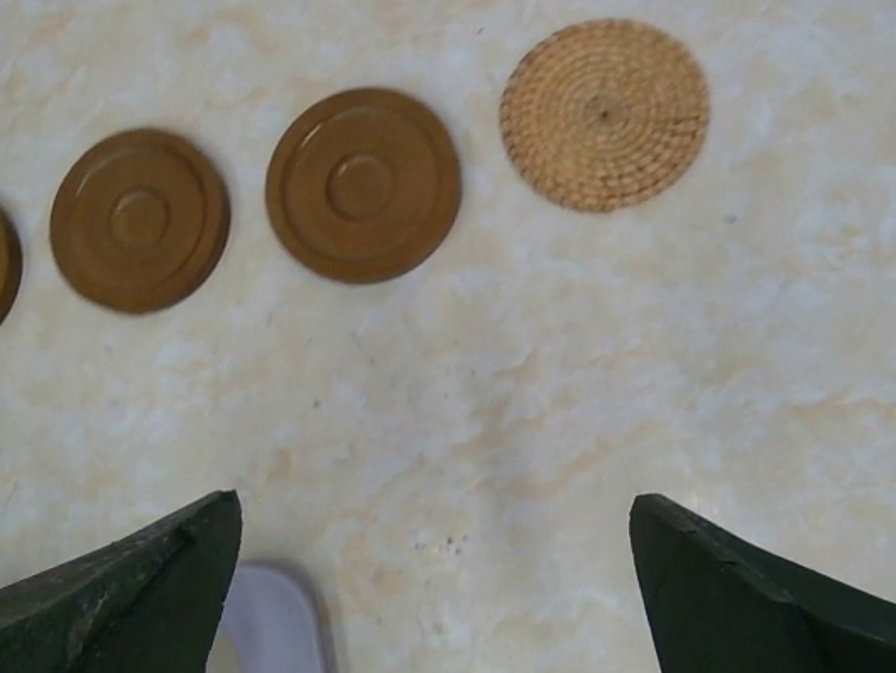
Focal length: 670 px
the dark wooden coaster at pixel [141, 207] distance along gripper axis: 25.6 cm
L/R of the dark wooden coaster at pixel [141, 207] w.r.t. gripper: Left
